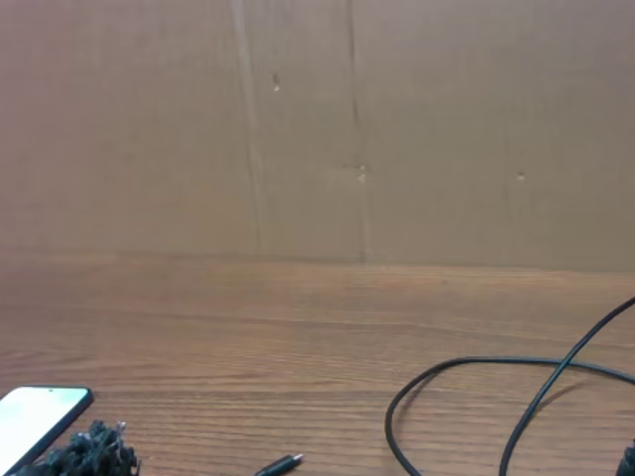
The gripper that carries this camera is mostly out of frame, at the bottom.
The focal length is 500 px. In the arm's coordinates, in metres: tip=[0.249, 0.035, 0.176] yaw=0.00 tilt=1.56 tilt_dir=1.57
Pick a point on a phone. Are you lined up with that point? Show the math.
Phone: at (14, 430)
Where the gripper would land if it went straight down: below the picture
Gap right in the picture ≈ -0.294 m
Gap up in the picture ≈ 0.218 m
Picture right, in the arm's axes = (cos(yaw), sin(yaw)) = (cos(0.00), sin(0.00)) = (1.000, 0.000)
Picture up, in the arm's axes = (-sin(yaw), cos(yaw)) = (0.000, 1.000)
Move = gap right · picture right + gap up · picture up = -0.294 · (1.000, 0.000) + 0.218 · (0.000, 1.000) = (-0.294, 0.218) m
New position = tip + move = (0.249, 0.035) + (-0.294, 0.218) = (-0.045, 0.253) m
Length of the move = √((-0.294)² + 0.218²) = 0.366 m
Lined up (within 0.02 m)? 0.366 ≥ 0.02, so no
